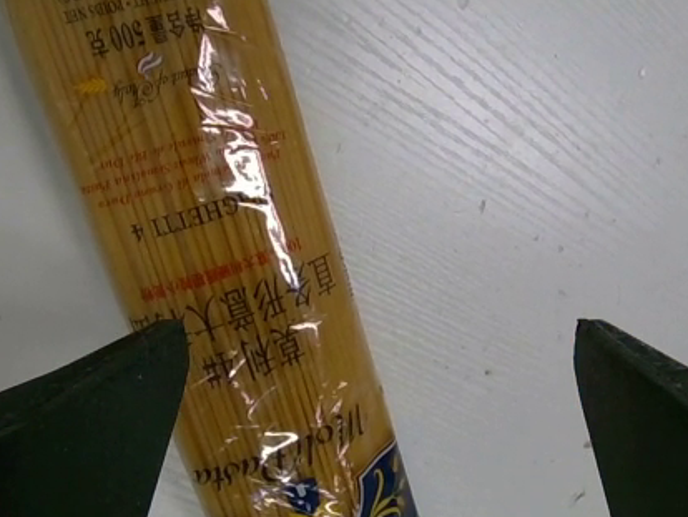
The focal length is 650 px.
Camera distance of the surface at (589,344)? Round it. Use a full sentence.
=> Seen from the camera, the surface at (589,344) lies at a depth of 14 centimetres.
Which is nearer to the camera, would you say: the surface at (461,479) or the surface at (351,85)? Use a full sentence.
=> Weighing the surface at (461,479) against the surface at (351,85) for camera distance, the nearer is the surface at (351,85).
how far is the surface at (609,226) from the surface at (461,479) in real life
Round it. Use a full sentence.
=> A string stretched from the surface at (461,479) to the surface at (609,226) would measure 13 centimetres.
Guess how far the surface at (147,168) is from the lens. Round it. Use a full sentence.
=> The z-distance from the camera to the surface at (147,168) is 20 centimetres.
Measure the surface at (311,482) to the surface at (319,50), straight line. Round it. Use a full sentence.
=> Going straight from the surface at (311,482) to the surface at (319,50) covers 16 centimetres.
